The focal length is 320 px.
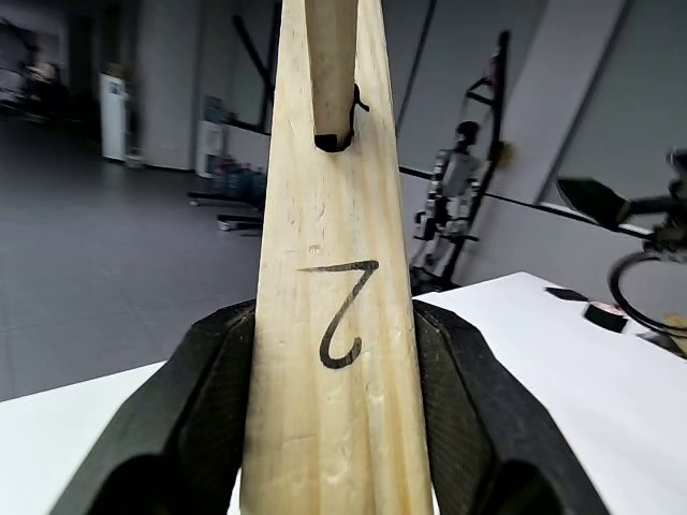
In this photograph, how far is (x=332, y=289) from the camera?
0.088 m

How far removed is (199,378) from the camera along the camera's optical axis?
0.061 metres

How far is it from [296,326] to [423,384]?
0.035 metres

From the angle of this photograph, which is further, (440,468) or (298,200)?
(298,200)

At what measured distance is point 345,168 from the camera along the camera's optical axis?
10.1cm

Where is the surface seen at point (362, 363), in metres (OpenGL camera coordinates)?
(0.005, -0.020, -0.080)

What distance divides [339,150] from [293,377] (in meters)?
0.070

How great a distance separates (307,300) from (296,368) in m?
0.018

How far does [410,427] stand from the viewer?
0.246ft

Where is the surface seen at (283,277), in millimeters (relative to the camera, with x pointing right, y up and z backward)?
(-17, 1, -91)

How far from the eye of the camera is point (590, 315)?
3.116ft

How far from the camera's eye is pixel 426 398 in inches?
3.05

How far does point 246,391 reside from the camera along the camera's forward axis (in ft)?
0.257

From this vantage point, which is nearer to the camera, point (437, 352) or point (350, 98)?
point (437, 352)

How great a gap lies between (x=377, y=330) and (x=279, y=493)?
0.140ft

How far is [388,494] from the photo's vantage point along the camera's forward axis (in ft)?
0.235

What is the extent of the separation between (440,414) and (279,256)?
5.8 centimetres

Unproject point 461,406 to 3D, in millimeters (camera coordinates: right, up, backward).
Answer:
(22, -23, -61)

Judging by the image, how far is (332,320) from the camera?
0.085m

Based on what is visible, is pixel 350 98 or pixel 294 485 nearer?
pixel 294 485

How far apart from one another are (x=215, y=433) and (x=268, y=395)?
1.8 centimetres
